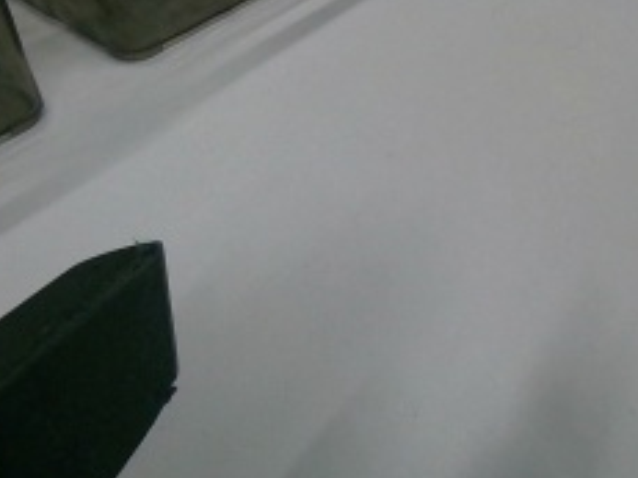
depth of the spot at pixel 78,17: 22 centimetres
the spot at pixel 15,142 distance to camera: 20 centimetres
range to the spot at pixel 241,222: 18 centimetres
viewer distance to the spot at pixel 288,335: 15 centimetres
